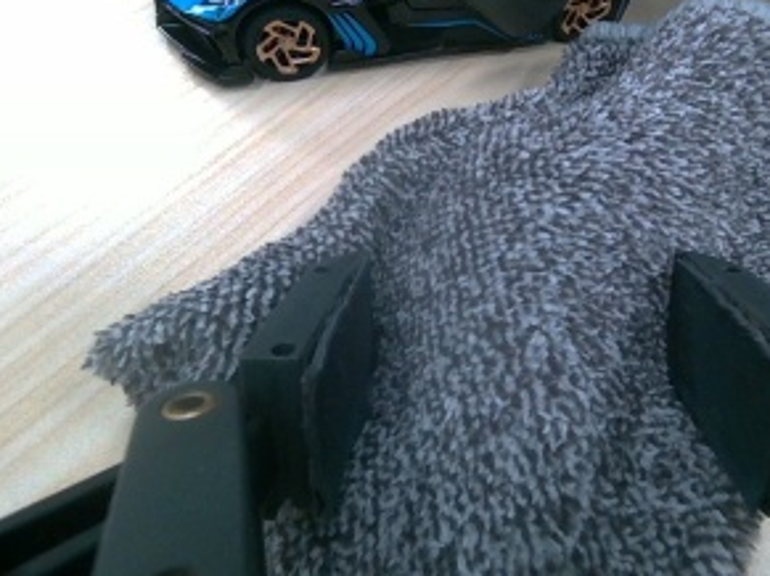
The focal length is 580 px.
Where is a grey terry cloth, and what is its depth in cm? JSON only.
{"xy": [694, 141], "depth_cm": 11.4}
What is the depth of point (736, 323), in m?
0.076
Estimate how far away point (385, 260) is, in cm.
10.4
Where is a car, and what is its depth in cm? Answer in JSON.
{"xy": [273, 9], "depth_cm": 15.0}
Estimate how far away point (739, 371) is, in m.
0.075
